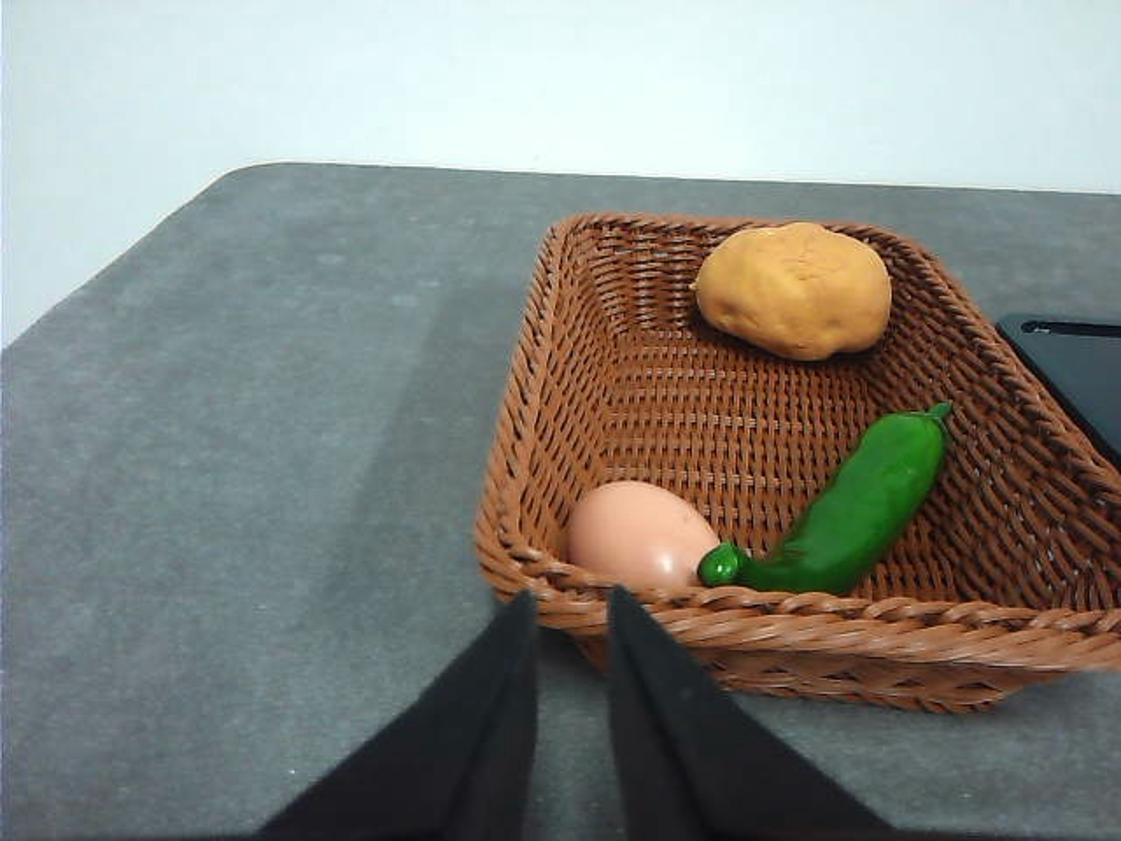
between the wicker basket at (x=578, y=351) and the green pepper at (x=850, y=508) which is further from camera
wicker basket
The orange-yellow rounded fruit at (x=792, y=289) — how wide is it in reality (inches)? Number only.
3.6
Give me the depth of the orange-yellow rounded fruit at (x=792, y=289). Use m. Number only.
0.370
